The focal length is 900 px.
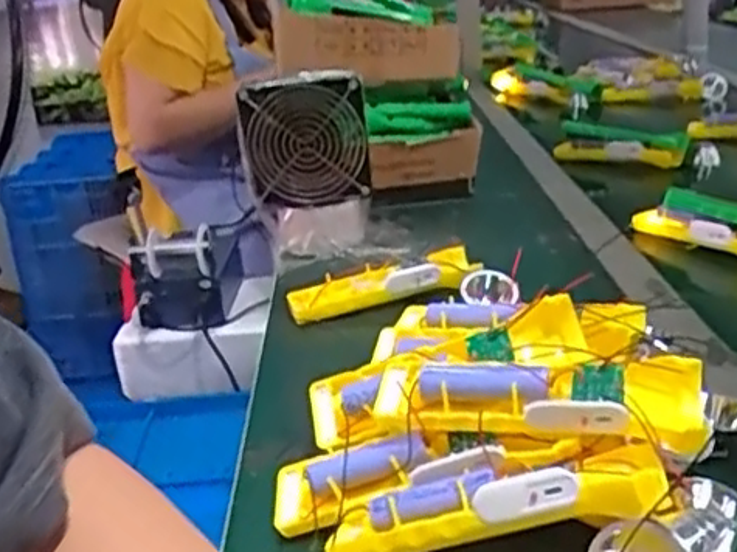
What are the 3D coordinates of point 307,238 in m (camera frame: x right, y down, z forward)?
(-0.058, -0.037, 0.871)

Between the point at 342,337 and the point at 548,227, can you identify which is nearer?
the point at 342,337

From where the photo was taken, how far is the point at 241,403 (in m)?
1.062

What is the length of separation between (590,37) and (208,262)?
168.5 cm

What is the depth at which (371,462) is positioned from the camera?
1.532 ft

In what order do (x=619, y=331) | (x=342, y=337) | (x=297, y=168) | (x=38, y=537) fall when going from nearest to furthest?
(x=38, y=537)
(x=619, y=331)
(x=342, y=337)
(x=297, y=168)

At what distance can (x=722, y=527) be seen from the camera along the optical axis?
379 mm

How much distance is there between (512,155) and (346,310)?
0.492 meters

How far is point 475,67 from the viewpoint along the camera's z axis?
171.9 centimetres

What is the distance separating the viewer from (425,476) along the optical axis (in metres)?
0.450

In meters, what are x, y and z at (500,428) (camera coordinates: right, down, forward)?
(0.066, 0.076, 0.447)

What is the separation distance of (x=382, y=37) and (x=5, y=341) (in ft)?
2.416

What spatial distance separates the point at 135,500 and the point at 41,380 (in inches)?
2.25

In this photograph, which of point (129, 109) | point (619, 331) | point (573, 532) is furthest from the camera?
point (129, 109)

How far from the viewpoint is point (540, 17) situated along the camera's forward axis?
2.544 metres

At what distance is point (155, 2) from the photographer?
5.129ft

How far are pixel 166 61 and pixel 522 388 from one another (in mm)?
1253

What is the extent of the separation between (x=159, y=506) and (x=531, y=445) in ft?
0.626

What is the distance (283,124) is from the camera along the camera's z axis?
0.851m

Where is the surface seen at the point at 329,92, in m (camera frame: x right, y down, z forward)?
(-0.037, -0.174, 0.853)

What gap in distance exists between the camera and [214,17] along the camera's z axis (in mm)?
1603

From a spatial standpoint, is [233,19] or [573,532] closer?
[573,532]
